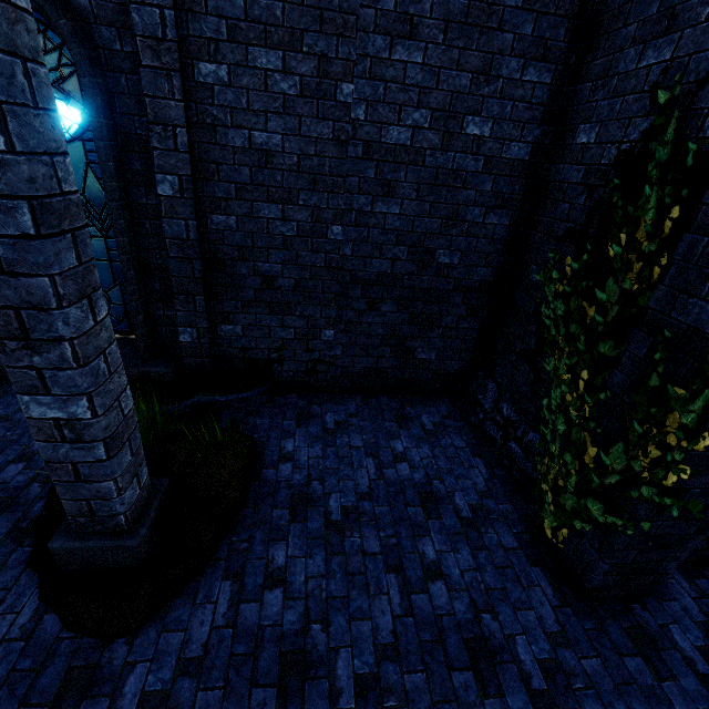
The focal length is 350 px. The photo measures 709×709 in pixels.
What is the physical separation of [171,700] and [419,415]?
13.6ft

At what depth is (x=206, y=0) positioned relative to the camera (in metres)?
3.48

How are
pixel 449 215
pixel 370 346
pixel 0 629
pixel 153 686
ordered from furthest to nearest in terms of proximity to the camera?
pixel 370 346 > pixel 449 215 > pixel 0 629 > pixel 153 686

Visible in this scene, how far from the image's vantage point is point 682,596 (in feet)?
11.4

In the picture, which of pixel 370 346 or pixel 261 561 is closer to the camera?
pixel 261 561

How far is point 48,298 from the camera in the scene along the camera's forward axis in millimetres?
2006

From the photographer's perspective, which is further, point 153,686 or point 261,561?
point 261,561

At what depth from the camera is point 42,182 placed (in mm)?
1833

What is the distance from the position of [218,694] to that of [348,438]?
289 cm

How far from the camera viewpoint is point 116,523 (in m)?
2.91

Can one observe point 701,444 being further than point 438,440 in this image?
No

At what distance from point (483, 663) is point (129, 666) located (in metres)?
2.70

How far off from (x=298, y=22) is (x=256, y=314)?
3282 millimetres

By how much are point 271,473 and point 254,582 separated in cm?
126

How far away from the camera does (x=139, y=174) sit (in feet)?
13.5

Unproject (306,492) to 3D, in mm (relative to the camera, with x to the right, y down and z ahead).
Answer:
(-558, 1596, 4102)

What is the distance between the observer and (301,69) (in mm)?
3812

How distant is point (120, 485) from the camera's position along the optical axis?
2.78 m

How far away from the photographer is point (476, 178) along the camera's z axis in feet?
14.8

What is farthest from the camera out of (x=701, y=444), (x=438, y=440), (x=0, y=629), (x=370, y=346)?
(x=370, y=346)

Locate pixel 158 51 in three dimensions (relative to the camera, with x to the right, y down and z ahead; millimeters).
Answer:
(-1975, -3060, 3580)

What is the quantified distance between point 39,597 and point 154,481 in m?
1.14

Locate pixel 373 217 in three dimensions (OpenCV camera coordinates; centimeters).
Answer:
(25, -178, 462)
